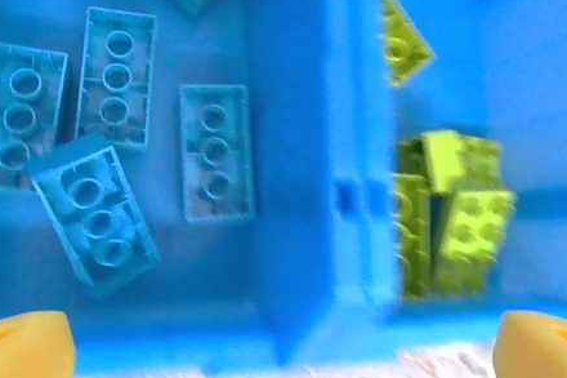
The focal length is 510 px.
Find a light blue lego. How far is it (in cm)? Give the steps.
Location: (81, 185)
Edge pixels: (63, 144), (128, 282)
Size in the image = sqrt((128 - 63)**2 + (282 - 144)**2) = 153 px
Real size ~ 6.5 cm
Depth = focal length * real size / size in the image = 510 * 6.5 / 153 = 21.7 cm
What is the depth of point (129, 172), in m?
0.247
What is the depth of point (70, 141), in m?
0.231
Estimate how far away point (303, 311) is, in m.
0.177
